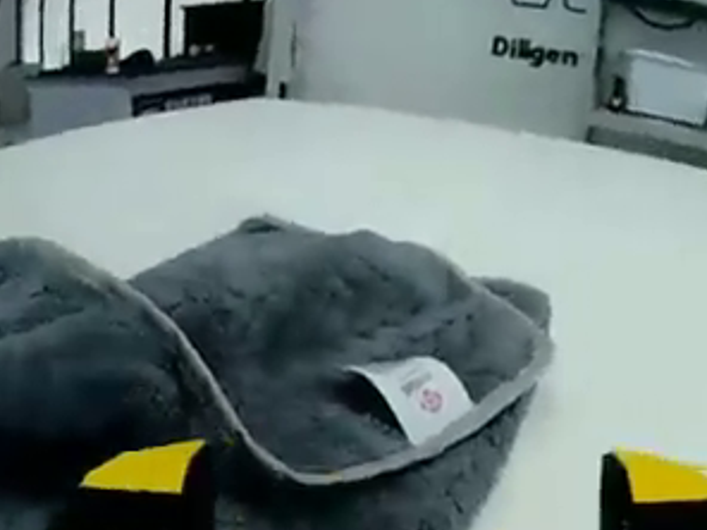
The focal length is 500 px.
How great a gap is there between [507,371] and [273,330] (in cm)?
10.6

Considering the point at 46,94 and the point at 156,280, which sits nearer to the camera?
the point at 156,280

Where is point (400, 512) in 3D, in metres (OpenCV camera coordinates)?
(0.014, 0.083, 0.155)

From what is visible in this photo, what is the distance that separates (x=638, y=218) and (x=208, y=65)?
102.06 inches

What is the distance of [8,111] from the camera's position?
171.47 inches

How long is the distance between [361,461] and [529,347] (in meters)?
0.10

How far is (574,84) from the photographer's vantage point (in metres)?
2.27

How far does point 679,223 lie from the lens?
47.5 centimetres

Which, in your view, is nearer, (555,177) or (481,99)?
(555,177)

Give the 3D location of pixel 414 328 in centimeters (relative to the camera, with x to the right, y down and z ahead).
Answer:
(3.0, 3.1, 24.7)

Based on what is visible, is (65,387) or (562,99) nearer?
(65,387)

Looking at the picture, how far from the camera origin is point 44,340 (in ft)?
0.49

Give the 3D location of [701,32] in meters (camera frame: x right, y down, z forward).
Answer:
(1.670, -1.108, 1.823)

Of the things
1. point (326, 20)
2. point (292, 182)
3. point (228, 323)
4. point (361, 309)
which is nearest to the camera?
point (228, 323)

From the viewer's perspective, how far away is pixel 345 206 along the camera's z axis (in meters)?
0.48

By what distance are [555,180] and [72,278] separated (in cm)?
58.3

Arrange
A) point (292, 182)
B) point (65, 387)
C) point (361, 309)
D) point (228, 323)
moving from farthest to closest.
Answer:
1. point (292, 182)
2. point (361, 309)
3. point (228, 323)
4. point (65, 387)

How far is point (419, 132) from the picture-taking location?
85.9 centimetres

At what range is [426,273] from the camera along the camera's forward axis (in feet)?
0.89

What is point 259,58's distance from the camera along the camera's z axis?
8.457 feet

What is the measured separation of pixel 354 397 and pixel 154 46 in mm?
4980

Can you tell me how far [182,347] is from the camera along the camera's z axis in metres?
0.16

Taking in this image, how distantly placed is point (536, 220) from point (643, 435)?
0.978ft
